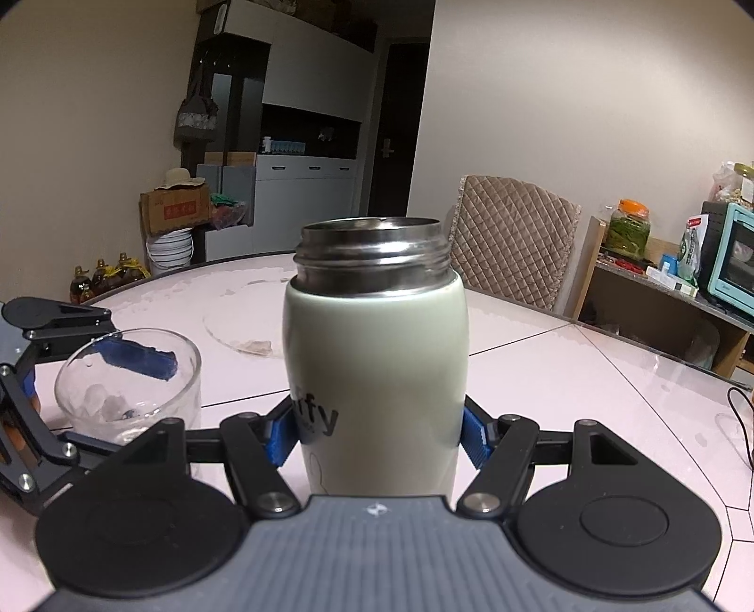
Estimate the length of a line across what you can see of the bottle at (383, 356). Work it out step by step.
Physical size ≈ 5.6 cm
Endpoints: (284, 354), (467, 359)
Size in the image = √((467 − 284)² + (359 − 354)²) = 183 px
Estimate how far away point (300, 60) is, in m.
1.984
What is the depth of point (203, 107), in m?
1.768
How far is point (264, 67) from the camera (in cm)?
182.3
